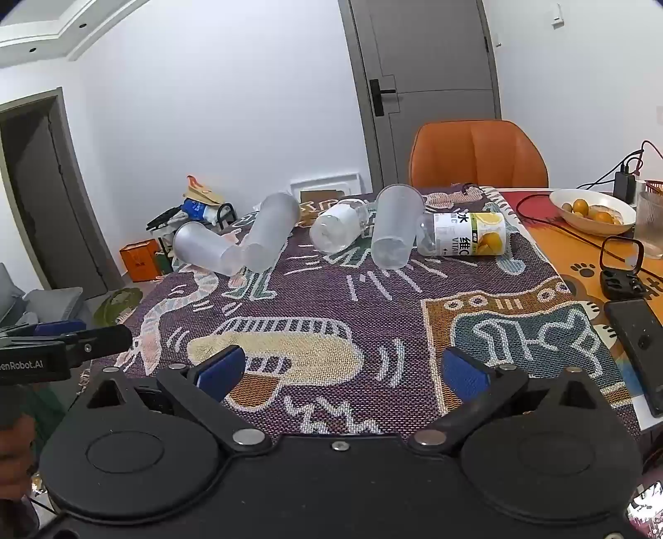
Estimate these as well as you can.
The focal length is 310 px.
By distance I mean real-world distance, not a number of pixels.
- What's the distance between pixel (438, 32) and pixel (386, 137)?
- About 0.77 metres apart.
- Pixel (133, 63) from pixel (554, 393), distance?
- About 2.71 metres.
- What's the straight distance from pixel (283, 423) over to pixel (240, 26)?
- Close to 2.15 metres.
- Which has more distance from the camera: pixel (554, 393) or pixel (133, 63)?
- Pixel (133, 63) is deeper.
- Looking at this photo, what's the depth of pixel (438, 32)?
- Somewhere near 1.33 metres.
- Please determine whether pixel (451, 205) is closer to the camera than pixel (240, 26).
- Yes.
